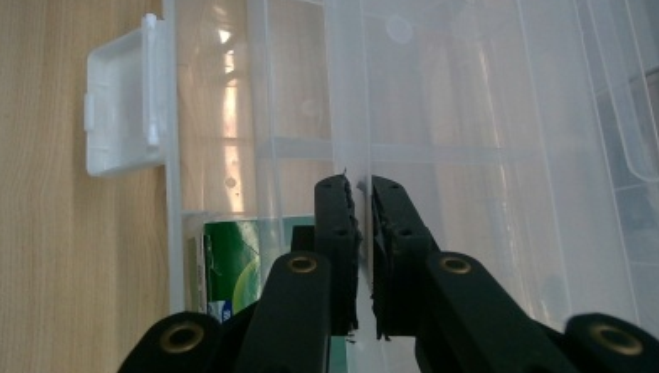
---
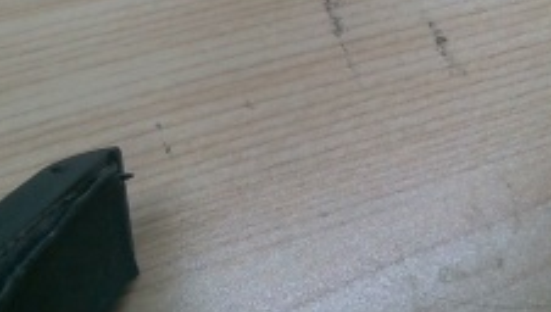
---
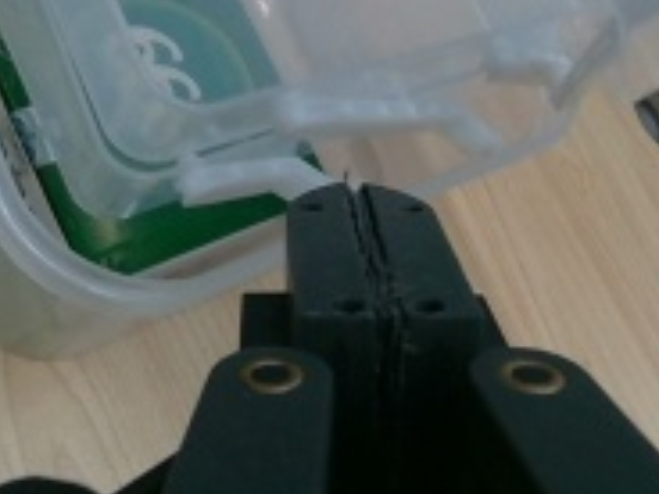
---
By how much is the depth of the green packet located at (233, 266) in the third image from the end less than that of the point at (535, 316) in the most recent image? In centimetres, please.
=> 18.8
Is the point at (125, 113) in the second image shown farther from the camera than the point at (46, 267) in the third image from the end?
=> Nope
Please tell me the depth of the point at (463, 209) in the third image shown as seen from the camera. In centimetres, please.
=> 35.6
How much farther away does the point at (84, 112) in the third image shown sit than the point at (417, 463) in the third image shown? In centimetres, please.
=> 8.6
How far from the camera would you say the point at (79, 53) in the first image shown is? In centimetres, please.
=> 23.1
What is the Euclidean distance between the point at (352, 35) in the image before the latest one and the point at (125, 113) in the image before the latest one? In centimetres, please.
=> 5.3
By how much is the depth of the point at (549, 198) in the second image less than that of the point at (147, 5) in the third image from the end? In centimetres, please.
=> 15.8
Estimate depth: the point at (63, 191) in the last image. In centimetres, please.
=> 17.6
